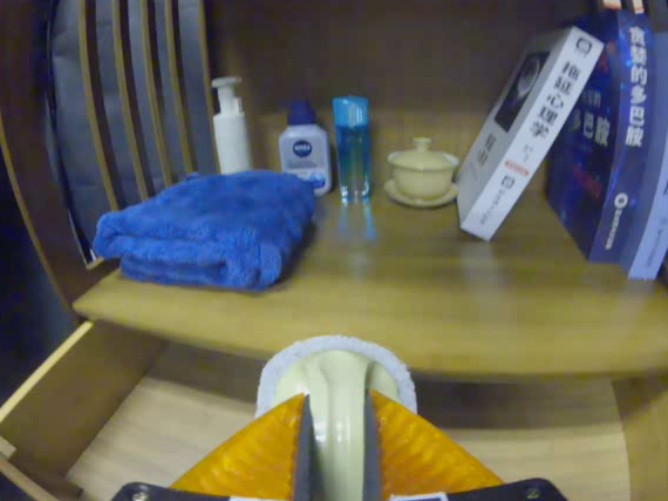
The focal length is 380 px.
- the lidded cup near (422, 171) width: 7.4 centimetres
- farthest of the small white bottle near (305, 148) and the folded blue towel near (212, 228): The small white bottle
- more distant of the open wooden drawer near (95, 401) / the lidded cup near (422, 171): The lidded cup
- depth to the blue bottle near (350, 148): 41.7 centimetres
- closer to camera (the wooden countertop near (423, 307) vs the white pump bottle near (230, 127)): The wooden countertop
